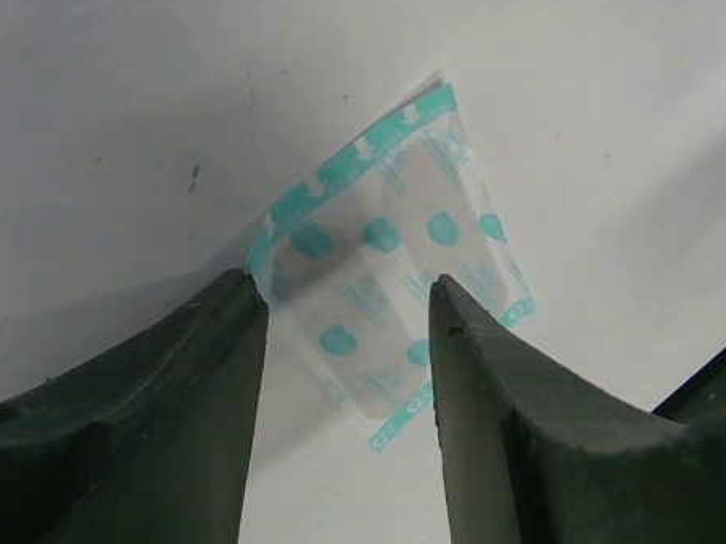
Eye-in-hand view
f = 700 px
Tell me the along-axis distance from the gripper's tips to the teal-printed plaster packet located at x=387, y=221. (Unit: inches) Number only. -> 0.9
